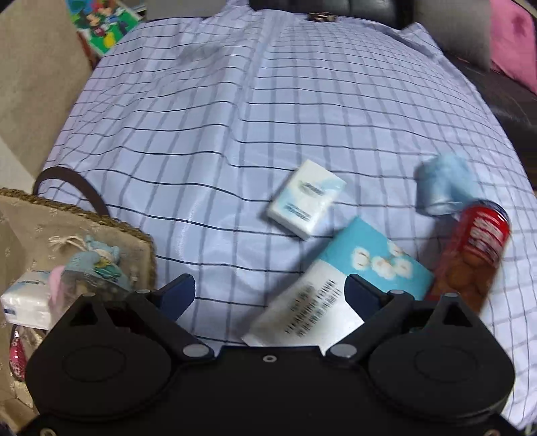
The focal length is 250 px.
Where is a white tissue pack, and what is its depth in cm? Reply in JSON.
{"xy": [306, 204], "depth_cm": 24.7}
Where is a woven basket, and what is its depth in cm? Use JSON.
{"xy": [101, 220], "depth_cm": 16.2}
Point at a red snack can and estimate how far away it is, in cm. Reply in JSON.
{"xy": [477, 248], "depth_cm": 17.6}
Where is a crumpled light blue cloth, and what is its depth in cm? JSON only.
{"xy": [443, 187], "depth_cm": 24.8}
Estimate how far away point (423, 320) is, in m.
0.08
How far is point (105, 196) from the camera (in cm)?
23.5
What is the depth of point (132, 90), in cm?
36.3
